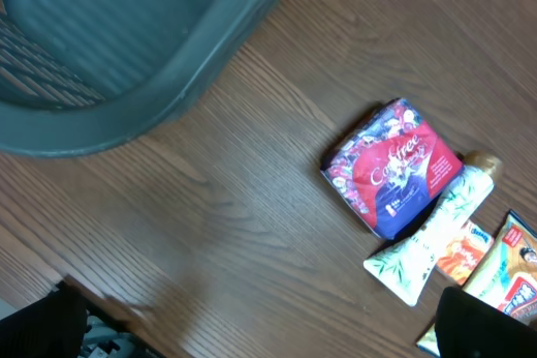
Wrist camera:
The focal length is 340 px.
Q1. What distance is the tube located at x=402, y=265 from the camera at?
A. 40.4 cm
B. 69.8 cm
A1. A

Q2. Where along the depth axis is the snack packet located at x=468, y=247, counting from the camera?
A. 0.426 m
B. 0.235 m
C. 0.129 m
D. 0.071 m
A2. A

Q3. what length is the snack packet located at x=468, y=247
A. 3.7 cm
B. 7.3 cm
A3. B

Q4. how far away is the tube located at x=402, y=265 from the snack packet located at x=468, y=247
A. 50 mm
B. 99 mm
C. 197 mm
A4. B

